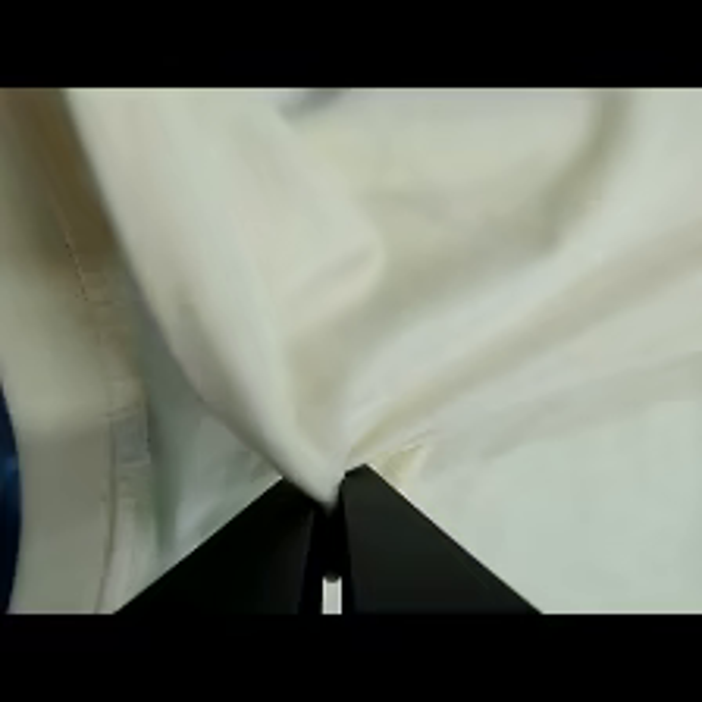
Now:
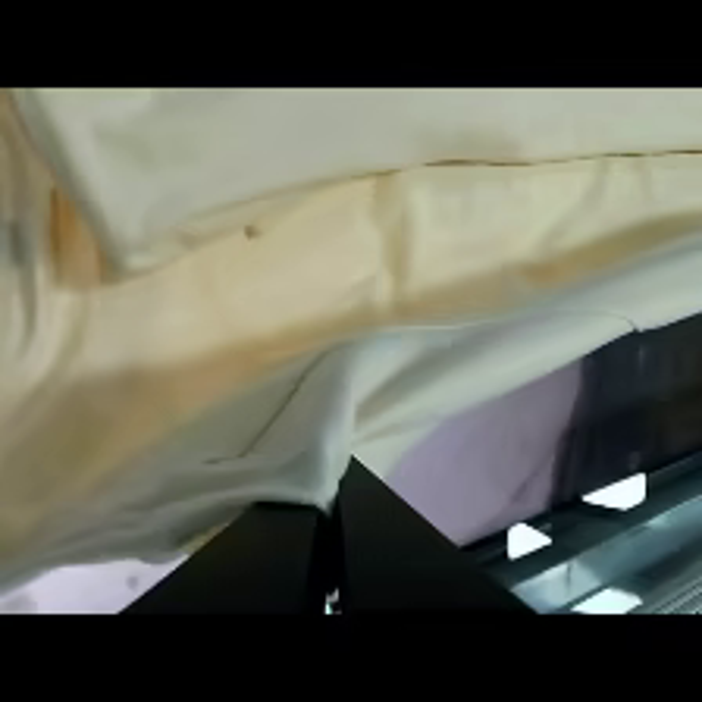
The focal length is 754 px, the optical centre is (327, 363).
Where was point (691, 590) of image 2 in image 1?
out of view
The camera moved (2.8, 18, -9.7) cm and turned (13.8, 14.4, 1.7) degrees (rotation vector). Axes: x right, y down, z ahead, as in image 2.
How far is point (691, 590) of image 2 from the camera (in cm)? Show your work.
In image 1: out of view, so can't triangulate
Estimated depth ≈ 64.0 cm
